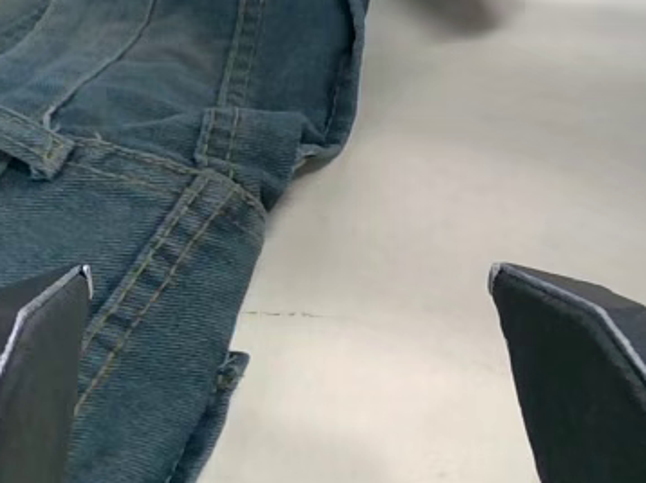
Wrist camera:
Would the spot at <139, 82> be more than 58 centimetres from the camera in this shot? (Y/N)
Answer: N.
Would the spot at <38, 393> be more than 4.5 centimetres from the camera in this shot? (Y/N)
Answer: Y.
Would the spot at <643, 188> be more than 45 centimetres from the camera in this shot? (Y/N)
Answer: N.
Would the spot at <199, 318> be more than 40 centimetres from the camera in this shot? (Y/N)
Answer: N.
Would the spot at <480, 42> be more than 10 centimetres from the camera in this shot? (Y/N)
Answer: Y.
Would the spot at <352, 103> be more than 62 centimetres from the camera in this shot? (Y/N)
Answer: N.
